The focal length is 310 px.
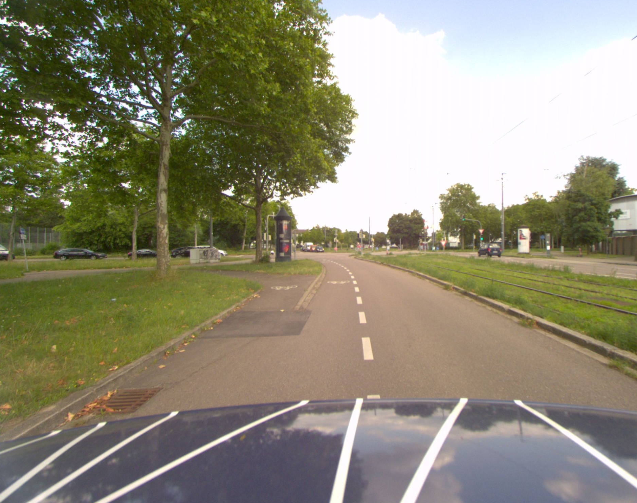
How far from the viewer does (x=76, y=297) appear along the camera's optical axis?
9.54 m

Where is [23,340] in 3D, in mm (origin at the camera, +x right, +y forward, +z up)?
(-4533, 5551, -1378)

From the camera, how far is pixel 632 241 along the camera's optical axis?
30.7m

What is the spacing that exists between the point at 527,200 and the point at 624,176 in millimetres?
16209

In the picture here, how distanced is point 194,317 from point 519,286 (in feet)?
35.4

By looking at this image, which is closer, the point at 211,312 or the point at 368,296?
the point at 211,312

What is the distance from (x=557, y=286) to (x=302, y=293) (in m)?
9.44

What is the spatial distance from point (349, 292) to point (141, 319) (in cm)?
606

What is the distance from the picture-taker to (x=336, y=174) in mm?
20109

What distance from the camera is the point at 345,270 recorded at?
19592 millimetres

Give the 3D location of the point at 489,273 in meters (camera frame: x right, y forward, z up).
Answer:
(9.15, 15.34, -1.17)

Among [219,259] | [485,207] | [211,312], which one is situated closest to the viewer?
[211,312]

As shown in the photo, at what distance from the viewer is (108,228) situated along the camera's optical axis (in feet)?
176

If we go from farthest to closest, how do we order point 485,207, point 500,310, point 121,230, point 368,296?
point 485,207, point 121,230, point 368,296, point 500,310

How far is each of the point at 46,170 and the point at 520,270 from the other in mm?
41000

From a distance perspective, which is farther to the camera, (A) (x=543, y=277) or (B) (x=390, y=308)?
(A) (x=543, y=277)

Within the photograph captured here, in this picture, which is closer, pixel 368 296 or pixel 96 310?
pixel 96 310

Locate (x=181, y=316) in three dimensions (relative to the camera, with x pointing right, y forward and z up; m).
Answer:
(-2.87, 7.14, -1.39)

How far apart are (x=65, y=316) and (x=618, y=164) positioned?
75163 mm

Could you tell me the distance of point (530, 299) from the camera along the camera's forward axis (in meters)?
8.27

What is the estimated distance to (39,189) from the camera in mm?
33588

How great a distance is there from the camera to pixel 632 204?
147 ft

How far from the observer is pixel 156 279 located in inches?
461
